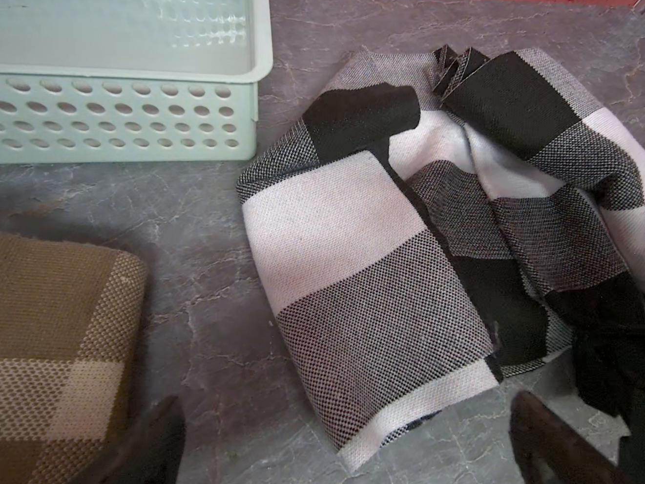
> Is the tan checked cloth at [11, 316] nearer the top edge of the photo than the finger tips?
yes
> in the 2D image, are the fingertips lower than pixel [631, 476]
no
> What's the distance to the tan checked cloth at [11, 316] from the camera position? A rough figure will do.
16 cm
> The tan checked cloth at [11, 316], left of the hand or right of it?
left
